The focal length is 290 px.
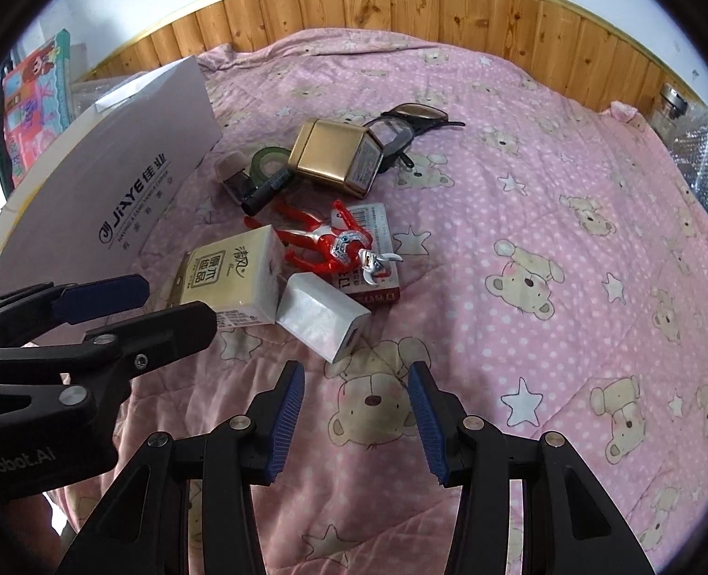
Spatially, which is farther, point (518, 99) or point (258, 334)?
point (518, 99)

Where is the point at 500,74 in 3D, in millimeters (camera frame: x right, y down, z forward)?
(257, -378, 349)

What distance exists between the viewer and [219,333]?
6.42 inches

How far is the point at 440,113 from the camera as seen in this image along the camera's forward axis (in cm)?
26.3

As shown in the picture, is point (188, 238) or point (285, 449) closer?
point (285, 449)

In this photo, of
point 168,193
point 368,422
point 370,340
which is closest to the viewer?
point 368,422

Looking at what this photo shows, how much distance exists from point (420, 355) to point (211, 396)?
0.399ft

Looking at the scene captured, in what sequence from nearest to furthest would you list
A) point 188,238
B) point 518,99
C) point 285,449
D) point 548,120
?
point 285,449
point 188,238
point 548,120
point 518,99

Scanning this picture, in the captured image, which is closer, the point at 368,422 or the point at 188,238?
the point at 368,422

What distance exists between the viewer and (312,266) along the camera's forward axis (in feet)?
0.536

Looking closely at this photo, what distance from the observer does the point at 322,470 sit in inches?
4.67

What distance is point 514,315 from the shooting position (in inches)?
6.18

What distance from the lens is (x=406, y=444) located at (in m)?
0.124

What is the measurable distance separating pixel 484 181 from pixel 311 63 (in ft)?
1.381

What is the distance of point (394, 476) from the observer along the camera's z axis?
0.116 m

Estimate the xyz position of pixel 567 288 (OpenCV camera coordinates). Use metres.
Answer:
(0.153, 0.000, 0.162)

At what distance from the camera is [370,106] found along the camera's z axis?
30.4 cm

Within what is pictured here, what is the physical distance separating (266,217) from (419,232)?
11.7 centimetres

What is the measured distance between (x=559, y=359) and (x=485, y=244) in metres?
0.094

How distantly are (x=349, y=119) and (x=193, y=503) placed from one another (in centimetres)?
37.2

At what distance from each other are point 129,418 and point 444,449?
0.182 meters

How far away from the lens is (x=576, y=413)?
0.119 metres

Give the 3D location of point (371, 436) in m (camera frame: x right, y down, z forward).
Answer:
(0.008, 0.071, 0.123)
